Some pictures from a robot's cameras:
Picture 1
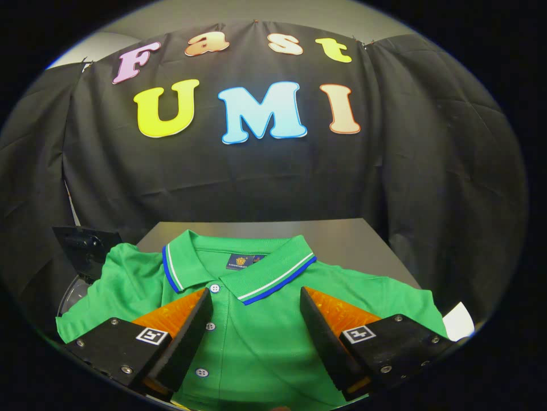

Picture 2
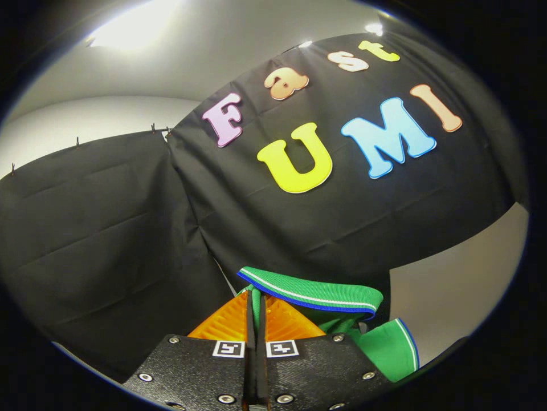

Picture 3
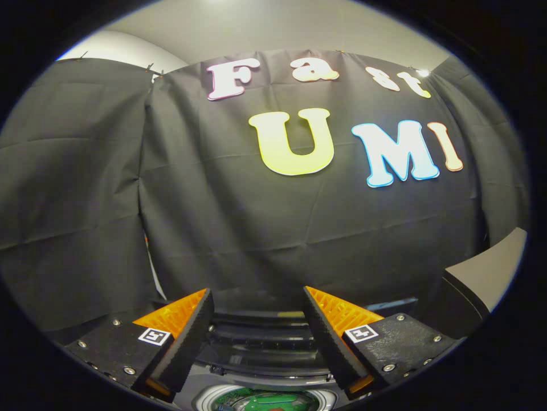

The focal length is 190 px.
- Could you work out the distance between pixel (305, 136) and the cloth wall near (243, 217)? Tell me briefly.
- Around 39.8 centimeters.
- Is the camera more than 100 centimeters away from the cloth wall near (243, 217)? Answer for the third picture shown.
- No
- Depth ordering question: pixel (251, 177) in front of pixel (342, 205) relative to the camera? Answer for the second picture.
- No
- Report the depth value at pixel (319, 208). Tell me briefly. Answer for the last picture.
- Around 60.1 centimeters.
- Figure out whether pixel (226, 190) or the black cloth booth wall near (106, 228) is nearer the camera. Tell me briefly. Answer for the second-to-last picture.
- The closer one is the black cloth booth wall near (106, 228).
